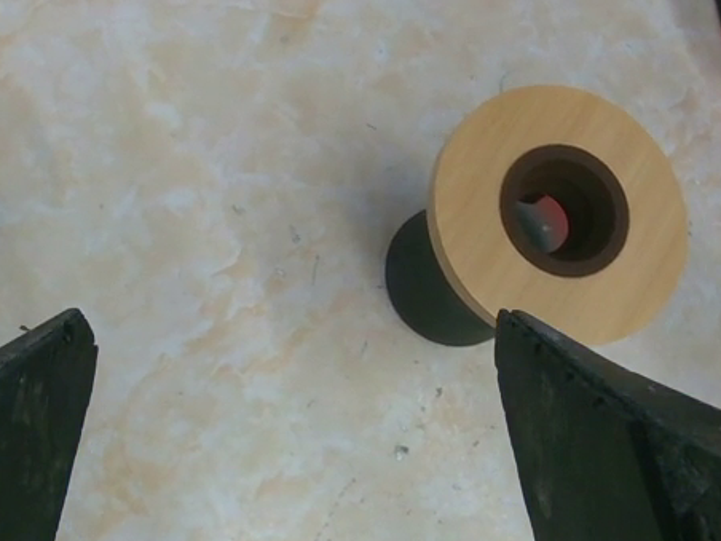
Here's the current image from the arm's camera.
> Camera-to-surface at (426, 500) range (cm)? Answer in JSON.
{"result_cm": 42.0}
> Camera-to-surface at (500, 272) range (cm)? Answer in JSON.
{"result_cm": 30.0}
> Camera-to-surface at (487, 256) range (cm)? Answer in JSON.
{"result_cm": 30.0}
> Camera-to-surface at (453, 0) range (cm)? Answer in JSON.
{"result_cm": 49.0}
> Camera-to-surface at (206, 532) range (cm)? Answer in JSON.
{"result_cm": 38.6}
